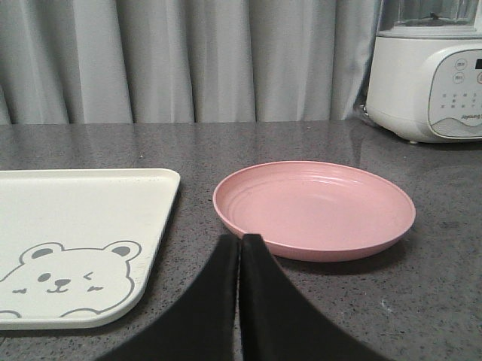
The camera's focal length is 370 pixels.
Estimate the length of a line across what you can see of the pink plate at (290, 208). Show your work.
Physical span: about 18.6 cm
Endpoints: (213, 201), (413, 221)
Span in pixels = sqrt((413 - 213)^2 + (221 - 201)^2) = 201 px
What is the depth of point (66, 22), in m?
0.714
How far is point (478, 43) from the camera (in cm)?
53.1
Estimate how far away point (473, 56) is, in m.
0.530
